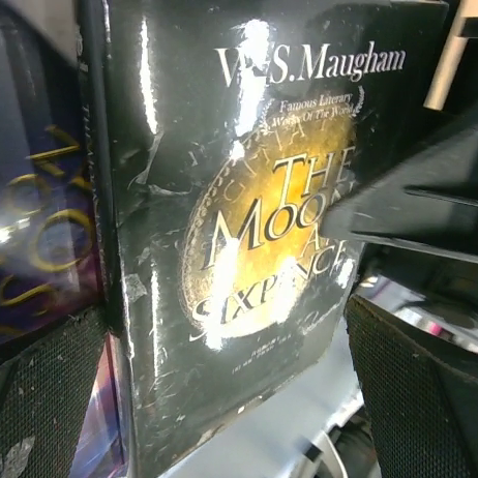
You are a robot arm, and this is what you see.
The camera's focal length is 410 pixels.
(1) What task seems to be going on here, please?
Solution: Gripping or handling a book.
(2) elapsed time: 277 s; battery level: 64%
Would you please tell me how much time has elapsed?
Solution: The elapsed time is 277 s.
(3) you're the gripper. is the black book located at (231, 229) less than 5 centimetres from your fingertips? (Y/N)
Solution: Y
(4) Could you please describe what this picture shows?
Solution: A dark, worn book with a golden circular design on its cover is seen up close between the dark gripper's fingers, with another dark book with gold lettering to its left and a blurry background to the right.
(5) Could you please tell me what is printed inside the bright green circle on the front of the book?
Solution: The circle is gold, not green; it holds the title.
